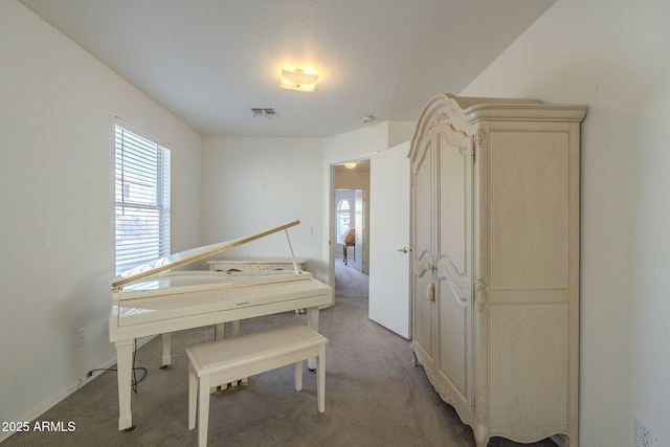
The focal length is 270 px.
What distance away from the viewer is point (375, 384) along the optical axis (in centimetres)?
204

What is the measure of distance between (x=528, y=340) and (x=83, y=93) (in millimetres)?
3233

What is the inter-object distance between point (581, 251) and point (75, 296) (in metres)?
3.13

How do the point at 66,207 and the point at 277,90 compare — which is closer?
the point at 66,207

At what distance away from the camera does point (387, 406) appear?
1791 mm

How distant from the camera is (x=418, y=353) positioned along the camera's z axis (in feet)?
7.02

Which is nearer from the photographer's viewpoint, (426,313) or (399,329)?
(426,313)

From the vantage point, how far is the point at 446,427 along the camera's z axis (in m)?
1.61

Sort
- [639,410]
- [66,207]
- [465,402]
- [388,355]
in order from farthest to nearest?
[388,355] > [66,207] > [465,402] > [639,410]

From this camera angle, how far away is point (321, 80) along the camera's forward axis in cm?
235

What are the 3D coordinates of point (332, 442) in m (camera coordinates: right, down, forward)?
(-0.01, 1.19, 1.49)

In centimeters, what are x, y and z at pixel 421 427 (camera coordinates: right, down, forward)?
(51, 120, 161)

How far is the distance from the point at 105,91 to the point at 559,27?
3.12 metres

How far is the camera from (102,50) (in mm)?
1967

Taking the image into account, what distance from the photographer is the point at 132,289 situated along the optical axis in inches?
67.1

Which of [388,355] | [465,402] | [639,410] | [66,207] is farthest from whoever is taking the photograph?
[388,355]

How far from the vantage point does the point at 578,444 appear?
1.36 m

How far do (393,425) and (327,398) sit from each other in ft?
1.54

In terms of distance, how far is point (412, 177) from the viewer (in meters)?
2.25

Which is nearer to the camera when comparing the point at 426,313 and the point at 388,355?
the point at 426,313

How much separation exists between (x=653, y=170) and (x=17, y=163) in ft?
10.2

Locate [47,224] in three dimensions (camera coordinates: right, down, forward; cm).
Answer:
(-182, 1, 174)

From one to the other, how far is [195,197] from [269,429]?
312 cm
